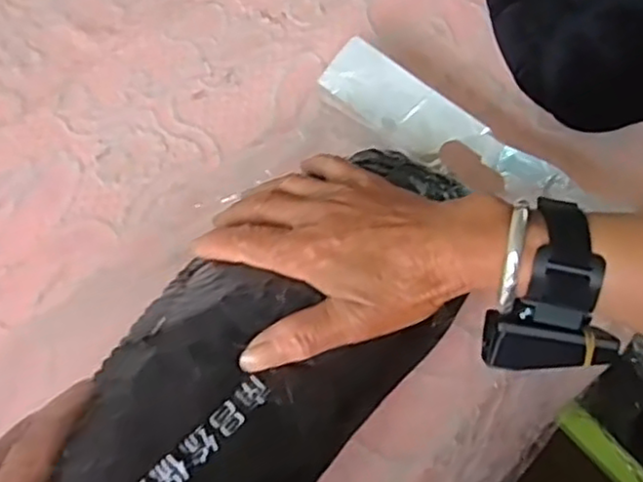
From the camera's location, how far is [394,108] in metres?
0.502

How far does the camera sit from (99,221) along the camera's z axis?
560 millimetres

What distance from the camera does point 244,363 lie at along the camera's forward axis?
13.54 inches

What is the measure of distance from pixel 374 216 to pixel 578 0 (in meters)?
0.238

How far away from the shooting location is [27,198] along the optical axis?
23.27 inches

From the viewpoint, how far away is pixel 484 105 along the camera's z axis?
0.543 metres

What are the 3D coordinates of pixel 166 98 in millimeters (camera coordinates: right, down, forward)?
(-133, -130, 623)

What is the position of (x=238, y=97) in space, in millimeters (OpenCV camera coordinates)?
(-70, -129, 608)

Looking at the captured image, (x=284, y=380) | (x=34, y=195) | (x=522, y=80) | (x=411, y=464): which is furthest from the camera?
(x=34, y=195)

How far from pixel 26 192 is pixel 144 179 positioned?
0.311 ft

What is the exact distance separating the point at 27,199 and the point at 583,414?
1.726 feet

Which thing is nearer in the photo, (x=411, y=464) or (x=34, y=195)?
(x=411, y=464)

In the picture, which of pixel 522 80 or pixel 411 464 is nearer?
pixel 411 464

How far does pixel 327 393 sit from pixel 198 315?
75mm

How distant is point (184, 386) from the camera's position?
13.55 inches

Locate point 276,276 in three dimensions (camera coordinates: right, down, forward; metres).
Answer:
(-0.021, 0.017, 0.372)

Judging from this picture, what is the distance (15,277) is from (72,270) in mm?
43

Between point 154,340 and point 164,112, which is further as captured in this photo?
point 164,112

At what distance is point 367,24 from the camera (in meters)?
0.620

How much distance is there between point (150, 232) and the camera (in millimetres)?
540

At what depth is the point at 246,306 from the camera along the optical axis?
36.3cm

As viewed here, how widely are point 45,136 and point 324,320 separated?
0.388 m

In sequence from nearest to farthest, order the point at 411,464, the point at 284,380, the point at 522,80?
the point at 284,380, the point at 411,464, the point at 522,80
